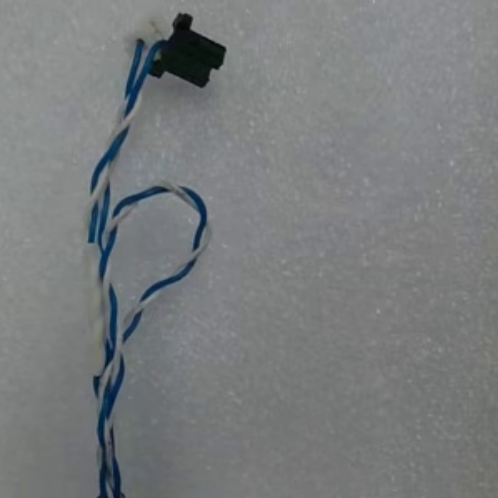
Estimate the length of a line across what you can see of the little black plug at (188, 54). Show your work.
True size ≈ 1.0 cm
Edges: (164, 42), (216, 69)
Apparent size = √((216 − 164)² + (69 − 42)²) = 59 px
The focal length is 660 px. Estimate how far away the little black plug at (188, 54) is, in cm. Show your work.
Depth = focal length × true size ÷ apparent size = 660 × 1.0 ÷ 59 = 11.2 cm
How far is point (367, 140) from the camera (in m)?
0.12
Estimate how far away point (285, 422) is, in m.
0.12
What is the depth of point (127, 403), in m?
0.12
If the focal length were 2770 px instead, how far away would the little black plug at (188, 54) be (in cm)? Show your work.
Depth = focal length × true size ÷ apparent size = 2770 × 1.0 ÷ 59 = 46.9 cm
